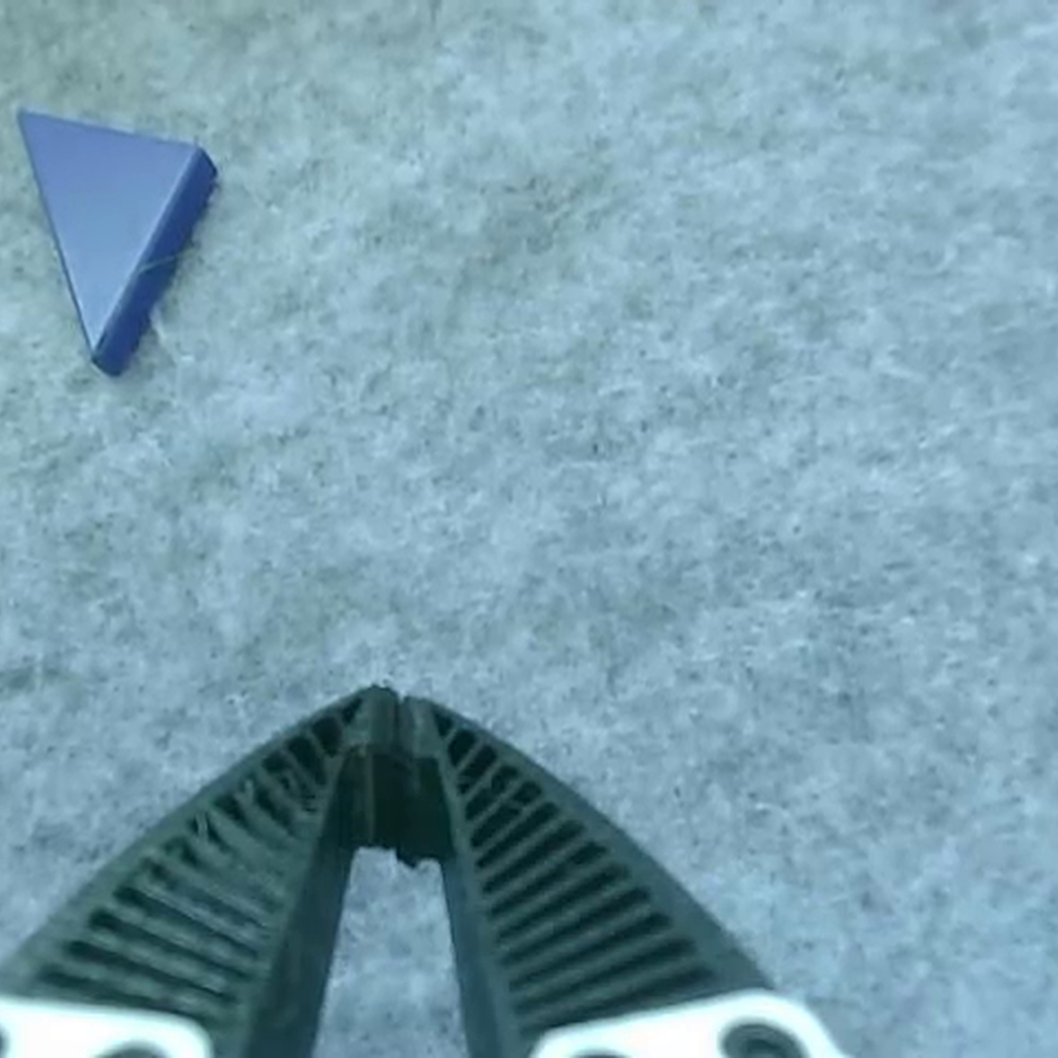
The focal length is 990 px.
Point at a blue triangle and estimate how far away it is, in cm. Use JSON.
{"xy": [122, 197], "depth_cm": 19.2}
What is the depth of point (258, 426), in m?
0.179
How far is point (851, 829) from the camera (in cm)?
13.7
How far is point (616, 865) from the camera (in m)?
0.094
